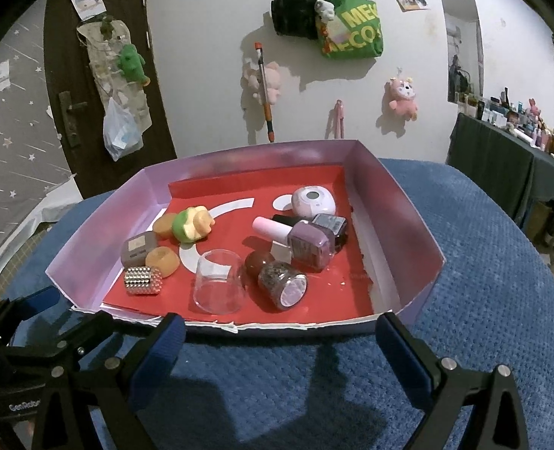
For this image, is the surface at (288,165) less than 600 mm away from the camera? Return a boolean.
True
For this image, is the surface at (150,263) less than 100 mm away from the camera? Return a boolean.
False
For this image, is the surface at (430,95) less than 400 mm away from the camera? Return a boolean.
False
